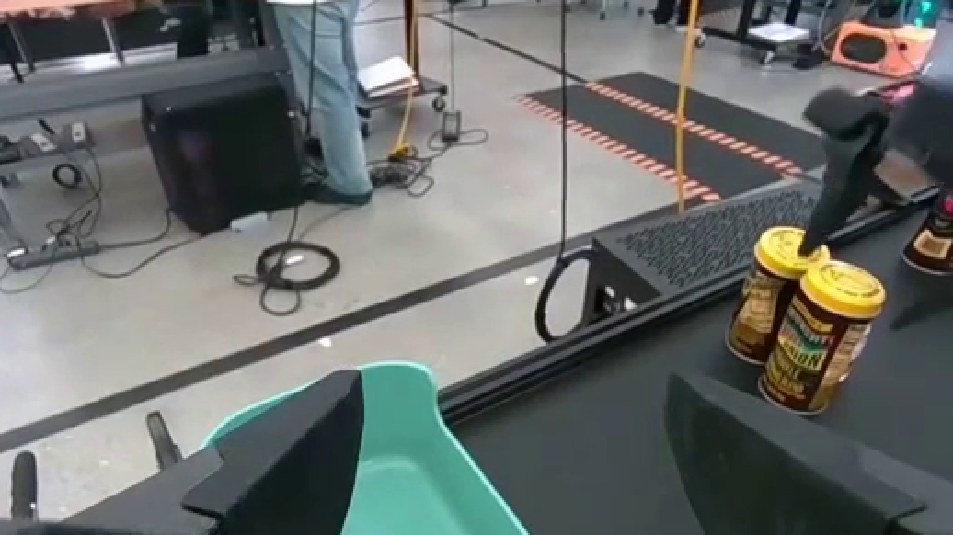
Q: To get the yellow-lidded jar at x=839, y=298 out of the picture by the longest sideways route, do I slide it left or right?
Options: left | right
A: left
Q: Camera's-eye view: which sideways move, left or right, would carry the gripper clear of the yellow-lidded jar?
Options: left | right
A: left
